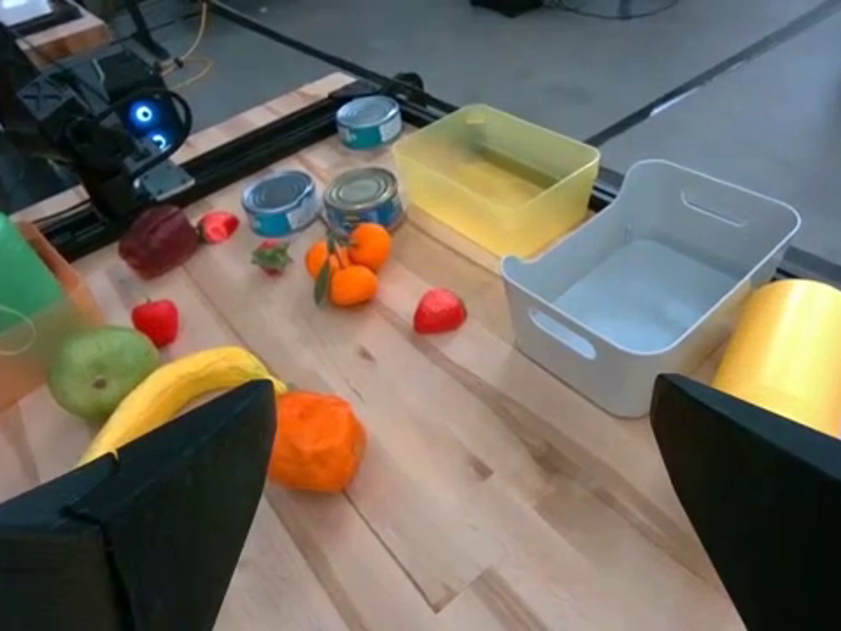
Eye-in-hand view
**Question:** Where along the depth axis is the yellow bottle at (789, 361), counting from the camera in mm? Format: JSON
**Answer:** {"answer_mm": 334}

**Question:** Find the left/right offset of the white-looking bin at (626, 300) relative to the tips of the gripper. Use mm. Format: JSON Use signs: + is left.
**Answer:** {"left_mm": -159}

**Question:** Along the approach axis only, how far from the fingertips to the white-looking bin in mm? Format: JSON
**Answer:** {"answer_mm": 358}

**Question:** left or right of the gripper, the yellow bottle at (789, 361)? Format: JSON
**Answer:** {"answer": "right"}

